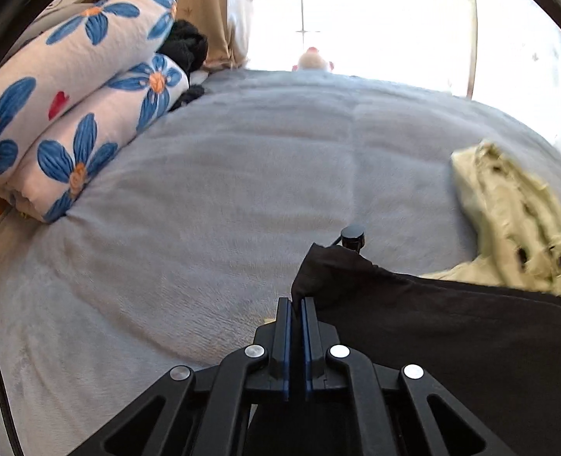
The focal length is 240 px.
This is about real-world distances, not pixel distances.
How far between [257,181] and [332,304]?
19.7cm

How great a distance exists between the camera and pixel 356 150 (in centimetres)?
33.1

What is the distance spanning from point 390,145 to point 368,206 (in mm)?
163

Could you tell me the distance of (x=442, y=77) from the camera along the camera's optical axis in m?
0.705

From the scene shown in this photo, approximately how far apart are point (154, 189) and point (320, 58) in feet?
3.219

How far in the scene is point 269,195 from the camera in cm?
27.3

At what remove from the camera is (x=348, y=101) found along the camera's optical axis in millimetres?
496

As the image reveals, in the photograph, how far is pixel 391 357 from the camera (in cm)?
11.9

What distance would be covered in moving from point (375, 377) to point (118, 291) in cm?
23.3

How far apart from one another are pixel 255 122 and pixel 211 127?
0.298 feet

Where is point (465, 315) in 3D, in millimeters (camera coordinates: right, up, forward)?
(135, -61, 126)

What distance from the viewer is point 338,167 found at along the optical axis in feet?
0.992

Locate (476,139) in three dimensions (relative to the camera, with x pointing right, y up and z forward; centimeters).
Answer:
(41.6, 20.3, 35.6)

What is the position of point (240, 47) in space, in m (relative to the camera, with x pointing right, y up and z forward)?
(-0.200, 0.866, 0.889)

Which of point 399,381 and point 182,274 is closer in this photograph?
point 399,381

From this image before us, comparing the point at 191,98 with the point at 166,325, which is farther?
the point at 191,98

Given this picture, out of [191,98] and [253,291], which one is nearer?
[253,291]

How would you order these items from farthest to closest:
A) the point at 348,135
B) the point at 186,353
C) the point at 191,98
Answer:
the point at 191,98 > the point at 348,135 > the point at 186,353

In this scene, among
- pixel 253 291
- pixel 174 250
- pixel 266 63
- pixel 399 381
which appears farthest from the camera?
pixel 266 63

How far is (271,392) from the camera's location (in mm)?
60

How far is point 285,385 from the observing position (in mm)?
63

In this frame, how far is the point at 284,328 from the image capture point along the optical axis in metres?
0.090

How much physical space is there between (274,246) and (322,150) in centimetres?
18.6
